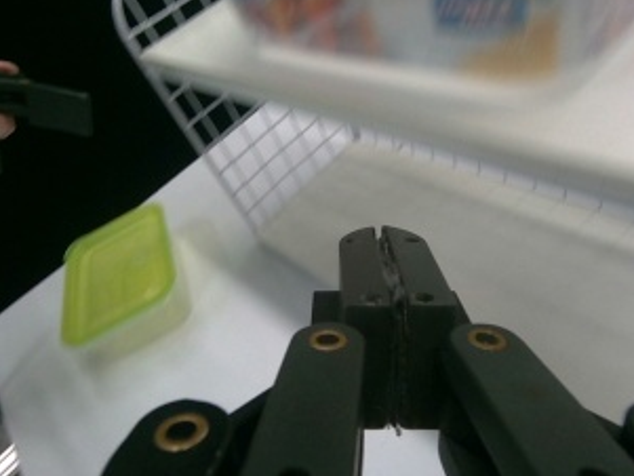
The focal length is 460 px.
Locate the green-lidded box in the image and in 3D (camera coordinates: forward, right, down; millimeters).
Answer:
(119, 274), at (436, -184, 34)

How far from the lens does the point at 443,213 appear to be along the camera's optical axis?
37.8 cm

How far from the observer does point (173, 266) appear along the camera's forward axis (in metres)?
0.41

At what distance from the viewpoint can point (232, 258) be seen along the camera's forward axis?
46.1 centimetres

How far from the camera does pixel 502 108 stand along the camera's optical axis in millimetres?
149

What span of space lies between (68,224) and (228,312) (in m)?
0.81

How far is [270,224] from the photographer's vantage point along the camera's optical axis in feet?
1.49

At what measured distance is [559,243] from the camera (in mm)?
319

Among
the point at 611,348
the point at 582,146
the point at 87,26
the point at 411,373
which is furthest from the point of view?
the point at 87,26

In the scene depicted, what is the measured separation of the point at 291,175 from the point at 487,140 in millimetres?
380

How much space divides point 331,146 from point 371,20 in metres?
0.33

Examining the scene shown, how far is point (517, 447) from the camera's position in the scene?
50 millimetres

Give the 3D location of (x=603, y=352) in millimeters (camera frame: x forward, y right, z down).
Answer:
(261, 170, 68)

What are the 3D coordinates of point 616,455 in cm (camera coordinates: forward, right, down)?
(4.7, 3.2, 2.4)

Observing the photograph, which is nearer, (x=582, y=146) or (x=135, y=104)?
(x=582, y=146)

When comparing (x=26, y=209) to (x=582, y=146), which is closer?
(x=582, y=146)

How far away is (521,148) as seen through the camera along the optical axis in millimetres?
135

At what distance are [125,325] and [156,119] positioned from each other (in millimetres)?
783
